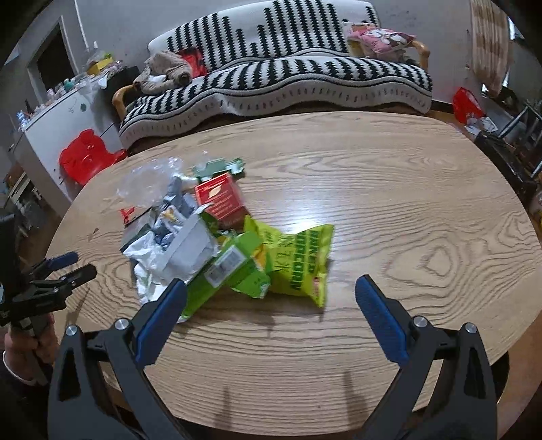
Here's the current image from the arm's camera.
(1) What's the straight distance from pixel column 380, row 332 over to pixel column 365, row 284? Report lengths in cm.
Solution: 2.9cm
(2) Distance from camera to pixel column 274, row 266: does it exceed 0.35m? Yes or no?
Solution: no
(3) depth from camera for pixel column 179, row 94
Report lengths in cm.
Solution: 77.0cm
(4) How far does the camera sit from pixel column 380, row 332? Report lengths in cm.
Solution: 7.7cm
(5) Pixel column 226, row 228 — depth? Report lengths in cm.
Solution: 24.2cm
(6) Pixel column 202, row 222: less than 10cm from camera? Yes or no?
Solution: no
